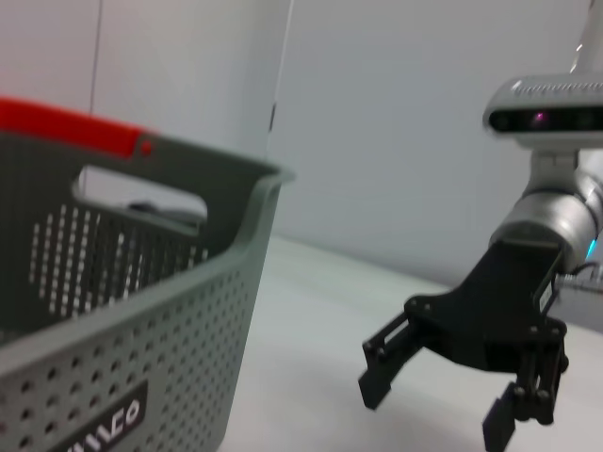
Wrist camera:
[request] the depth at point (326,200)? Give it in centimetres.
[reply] 87.8
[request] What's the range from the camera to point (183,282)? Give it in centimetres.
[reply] 23.5
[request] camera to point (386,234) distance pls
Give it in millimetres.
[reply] 863
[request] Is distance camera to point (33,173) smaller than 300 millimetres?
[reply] No.
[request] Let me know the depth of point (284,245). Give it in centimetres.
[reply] 86.8
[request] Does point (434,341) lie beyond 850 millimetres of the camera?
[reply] No.
